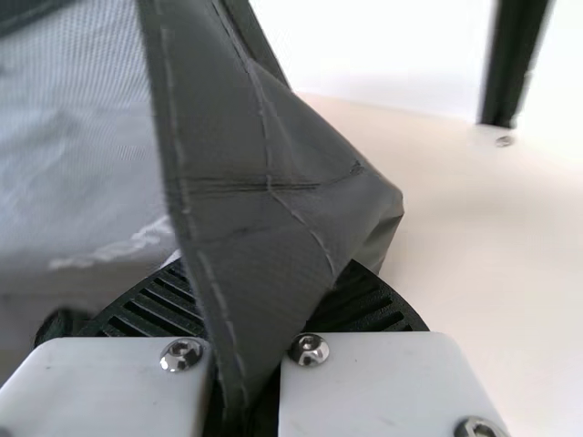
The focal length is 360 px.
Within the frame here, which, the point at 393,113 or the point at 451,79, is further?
the point at 393,113

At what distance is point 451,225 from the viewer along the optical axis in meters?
0.411

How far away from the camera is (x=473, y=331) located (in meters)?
0.358

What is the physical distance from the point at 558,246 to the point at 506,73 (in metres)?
0.187

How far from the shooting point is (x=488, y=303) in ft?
1.196

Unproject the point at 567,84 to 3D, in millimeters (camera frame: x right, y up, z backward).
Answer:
(270, 132, -348)

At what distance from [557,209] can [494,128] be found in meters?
0.124

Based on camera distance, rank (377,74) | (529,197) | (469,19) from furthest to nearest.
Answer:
(377,74) > (529,197) > (469,19)

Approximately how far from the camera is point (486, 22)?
0.332 m

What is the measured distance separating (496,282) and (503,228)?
0.202 ft

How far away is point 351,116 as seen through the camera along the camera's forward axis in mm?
526

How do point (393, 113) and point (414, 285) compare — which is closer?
point (414, 285)

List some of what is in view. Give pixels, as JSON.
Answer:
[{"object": "bag", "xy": [231, 195]}]

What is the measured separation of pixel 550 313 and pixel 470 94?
0.253 metres

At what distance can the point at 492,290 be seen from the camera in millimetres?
368

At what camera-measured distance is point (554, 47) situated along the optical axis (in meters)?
0.323

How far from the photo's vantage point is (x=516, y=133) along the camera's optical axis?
16.90 inches

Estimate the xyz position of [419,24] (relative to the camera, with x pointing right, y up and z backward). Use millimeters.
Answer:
(132, 201, -368)
